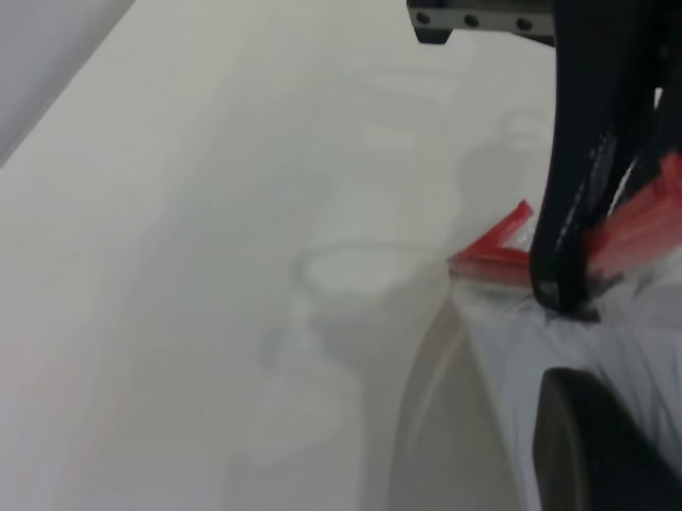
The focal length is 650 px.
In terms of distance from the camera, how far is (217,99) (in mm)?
398

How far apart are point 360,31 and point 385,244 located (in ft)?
0.673

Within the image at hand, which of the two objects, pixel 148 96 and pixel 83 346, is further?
pixel 148 96

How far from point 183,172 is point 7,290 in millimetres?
106

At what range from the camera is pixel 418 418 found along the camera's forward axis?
266 millimetres

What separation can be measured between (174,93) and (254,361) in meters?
0.200

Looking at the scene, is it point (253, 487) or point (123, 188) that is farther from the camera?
point (123, 188)

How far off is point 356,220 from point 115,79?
18.3 centimetres

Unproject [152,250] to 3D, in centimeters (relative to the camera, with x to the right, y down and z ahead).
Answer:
(-9.4, -0.6, 31.4)

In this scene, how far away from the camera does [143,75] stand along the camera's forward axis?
0.407 meters

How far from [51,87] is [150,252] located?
0.151m

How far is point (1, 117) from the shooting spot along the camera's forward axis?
0.364 meters

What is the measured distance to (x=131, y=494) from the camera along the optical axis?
23.7 cm

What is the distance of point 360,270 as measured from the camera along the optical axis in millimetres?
317

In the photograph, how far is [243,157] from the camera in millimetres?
364

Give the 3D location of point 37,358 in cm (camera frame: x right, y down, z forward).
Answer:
(-12.6, 3.9, 26.8)

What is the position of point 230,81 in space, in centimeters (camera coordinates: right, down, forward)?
(-7.4, -11.4, 41.1)

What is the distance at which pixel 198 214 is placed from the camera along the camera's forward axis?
33.2 centimetres

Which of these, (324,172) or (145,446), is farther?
(324,172)

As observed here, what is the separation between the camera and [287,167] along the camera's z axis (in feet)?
1.187

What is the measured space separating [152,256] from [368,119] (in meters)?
0.158
